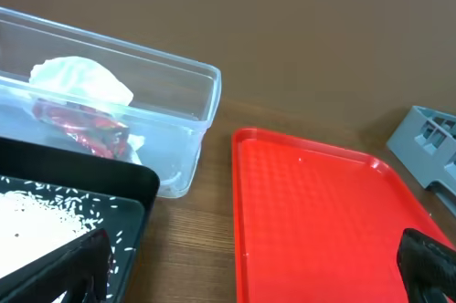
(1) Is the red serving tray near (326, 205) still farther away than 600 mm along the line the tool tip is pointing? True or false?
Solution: false
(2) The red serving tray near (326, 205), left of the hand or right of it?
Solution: From what I can see, right.
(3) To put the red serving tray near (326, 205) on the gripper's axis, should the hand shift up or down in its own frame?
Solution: The gripper should go down.
